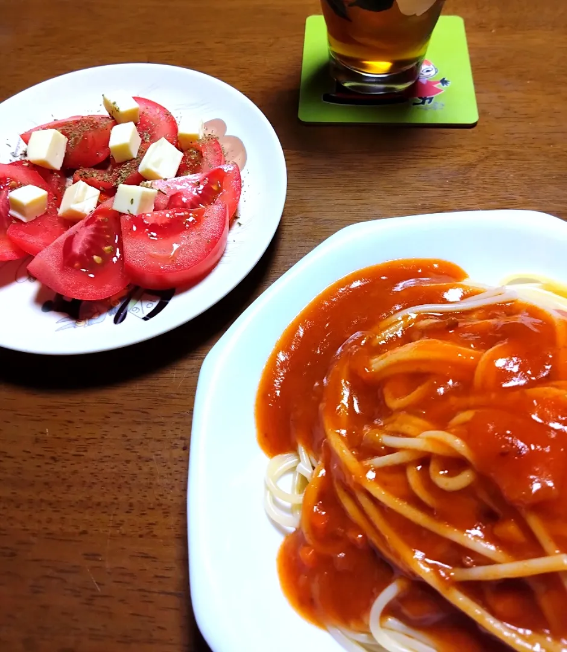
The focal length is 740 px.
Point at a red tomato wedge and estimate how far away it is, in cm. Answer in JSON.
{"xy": [174, 245], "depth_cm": 35.7}
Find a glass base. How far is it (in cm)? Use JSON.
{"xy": [373, 80], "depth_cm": 42.3}
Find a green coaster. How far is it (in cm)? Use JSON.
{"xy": [416, 103], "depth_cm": 42.4}
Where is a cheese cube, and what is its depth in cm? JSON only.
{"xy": [160, 160], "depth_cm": 38.8}
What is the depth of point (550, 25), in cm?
45.7
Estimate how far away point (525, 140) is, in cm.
41.0
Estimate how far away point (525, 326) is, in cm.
28.5
